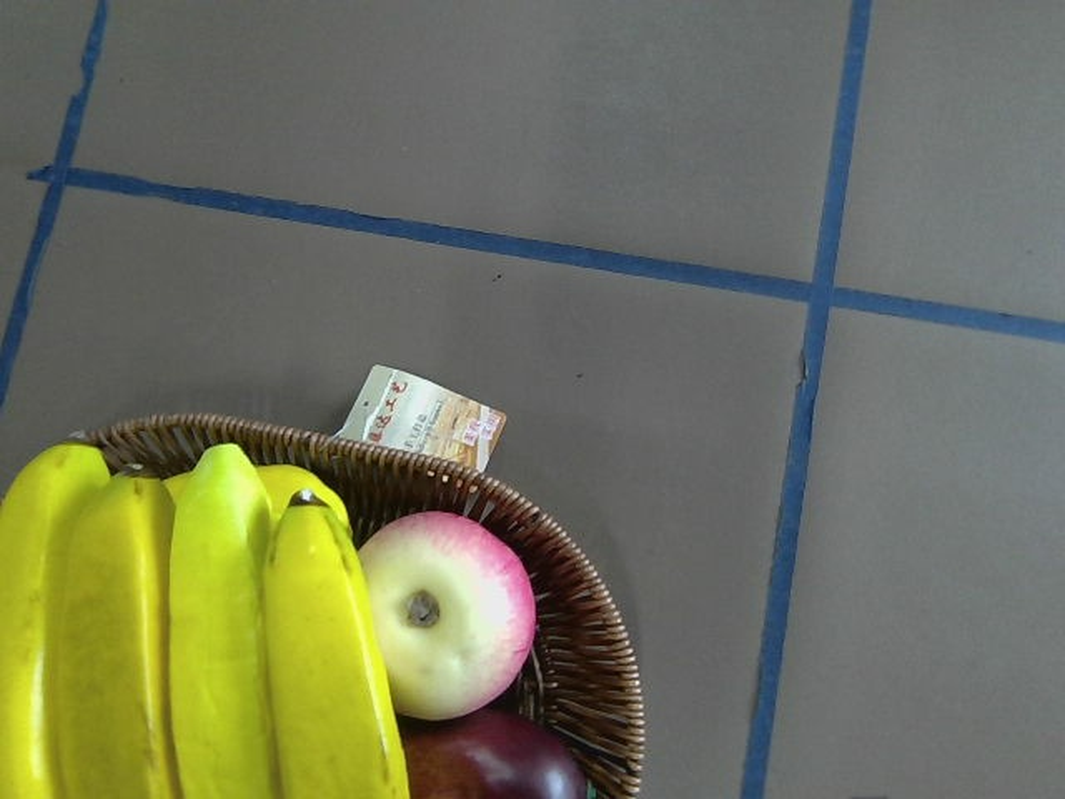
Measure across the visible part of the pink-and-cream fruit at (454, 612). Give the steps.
True size ≈ 7.9 cm
Opposite edges: (429, 511), (479, 708)
Apparent size = √((479 - 429)² + (708 - 511)²) = 203 px
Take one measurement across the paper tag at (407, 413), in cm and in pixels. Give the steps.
True size ≈ 7.2 cm
Opposite edges: (357, 401), (499, 435)
Apparent size = √((499 - 357)² + (435 - 401)²) = 146 px
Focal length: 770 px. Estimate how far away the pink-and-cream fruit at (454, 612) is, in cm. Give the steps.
Depth = focal length × true size / apparent size = 770 × 7.9 / 203 = 30.0 cm
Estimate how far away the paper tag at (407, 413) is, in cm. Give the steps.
Depth = focal length × true size / apparent size = 770 × 7.2 / 146 = 38.0 cm
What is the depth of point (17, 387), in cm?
39.5
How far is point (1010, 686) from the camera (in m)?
0.351
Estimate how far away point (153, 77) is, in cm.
41.4
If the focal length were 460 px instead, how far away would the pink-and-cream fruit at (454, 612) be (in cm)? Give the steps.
Depth = focal length × true size / apparent size = 460 × 7.9 / 203 = 17.9 cm
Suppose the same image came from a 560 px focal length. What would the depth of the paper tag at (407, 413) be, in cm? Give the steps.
Depth = focal length × true size / apparent size = 560 × 7.2 / 146 = 27.6 cm
